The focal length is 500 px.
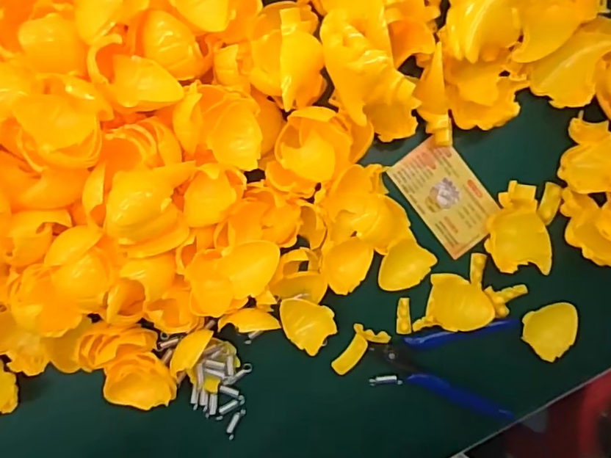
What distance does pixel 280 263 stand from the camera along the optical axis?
35.9 centimetres

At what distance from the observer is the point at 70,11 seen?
12.42 inches

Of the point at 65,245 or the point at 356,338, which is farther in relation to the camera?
the point at 356,338

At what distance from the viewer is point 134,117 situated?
335 millimetres

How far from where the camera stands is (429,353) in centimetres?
39.5

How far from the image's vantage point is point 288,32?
13.34 inches

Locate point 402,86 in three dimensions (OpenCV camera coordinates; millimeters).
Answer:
(64, -95, 331)

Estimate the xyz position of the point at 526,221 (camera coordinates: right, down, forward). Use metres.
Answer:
(0.171, -0.006, 0.382)

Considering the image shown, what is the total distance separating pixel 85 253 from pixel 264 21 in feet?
0.650

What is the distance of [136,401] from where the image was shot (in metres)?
0.370

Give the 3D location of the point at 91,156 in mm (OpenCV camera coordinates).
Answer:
(-134, -45, 310)

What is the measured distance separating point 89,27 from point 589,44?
0.358 m

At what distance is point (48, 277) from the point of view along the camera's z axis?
1.119ft

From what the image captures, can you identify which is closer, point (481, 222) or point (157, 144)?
point (157, 144)

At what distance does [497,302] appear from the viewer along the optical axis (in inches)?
15.25

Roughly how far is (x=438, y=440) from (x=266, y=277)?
0.667 ft

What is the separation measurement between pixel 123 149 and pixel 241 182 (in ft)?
0.263

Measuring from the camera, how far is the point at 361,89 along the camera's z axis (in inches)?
13.13

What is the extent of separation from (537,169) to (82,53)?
0.340 metres

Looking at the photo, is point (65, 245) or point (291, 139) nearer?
point (65, 245)

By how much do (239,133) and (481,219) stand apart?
7.94 inches
